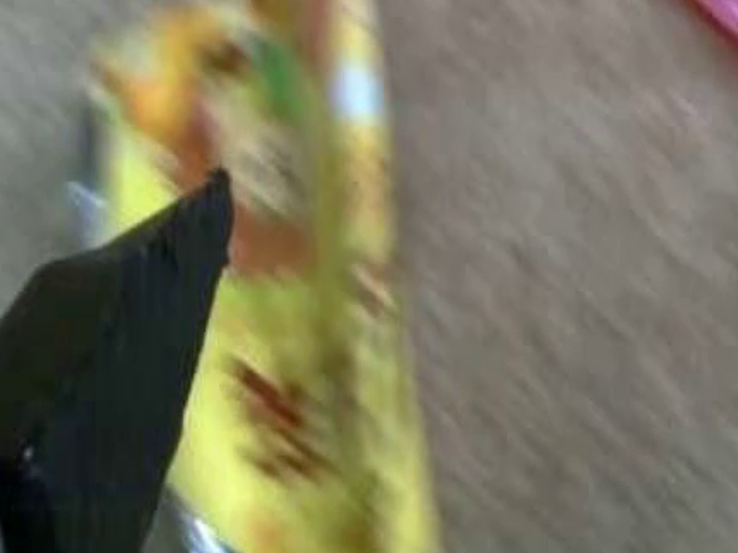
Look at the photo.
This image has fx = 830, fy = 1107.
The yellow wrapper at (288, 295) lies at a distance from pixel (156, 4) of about 7.3 cm.
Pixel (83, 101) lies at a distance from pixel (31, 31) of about 2.0 cm.
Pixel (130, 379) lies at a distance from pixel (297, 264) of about 6.3 cm.
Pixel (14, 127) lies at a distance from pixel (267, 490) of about 8.7 cm.
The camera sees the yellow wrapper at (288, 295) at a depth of 16.2 cm.
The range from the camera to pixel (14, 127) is 18.9 cm.
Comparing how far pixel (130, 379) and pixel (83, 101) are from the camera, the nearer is pixel (130, 379).
